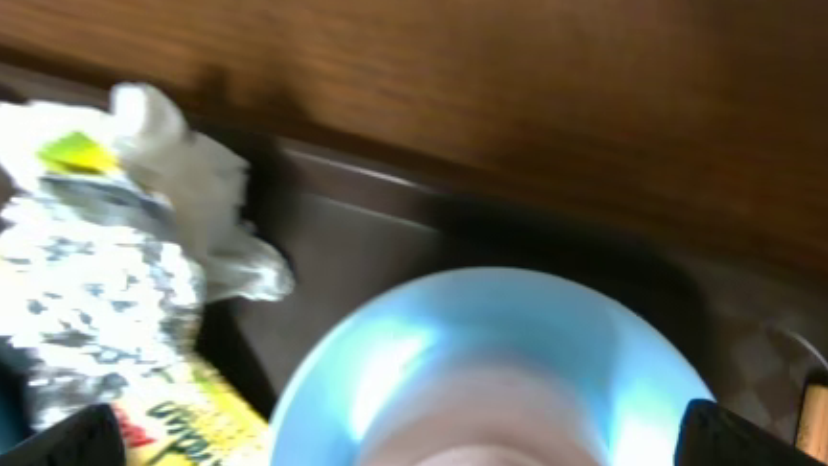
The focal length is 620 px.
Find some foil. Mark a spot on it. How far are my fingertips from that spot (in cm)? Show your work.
Where the fingertips would meet: at (384, 457), depth ≈ 9.5 cm
Foil: at (77, 286), depth ≈ 18.2 cm
Forward = object depth - fingertip depth = 18.2 - 9.5 = 8.7 cm
Right of the fingertips ≈ -9.0 cm
Down from the fingertips ≈ -1.8 cm
Total distance = sqrt(forward^2 + right^2 + down^2) = sqrt(8.7^2 + (-9.0)^2 + (-1.8)^2) = 12.6 cm
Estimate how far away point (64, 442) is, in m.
0.080
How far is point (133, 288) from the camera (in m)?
0.176
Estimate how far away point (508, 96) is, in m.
0.219
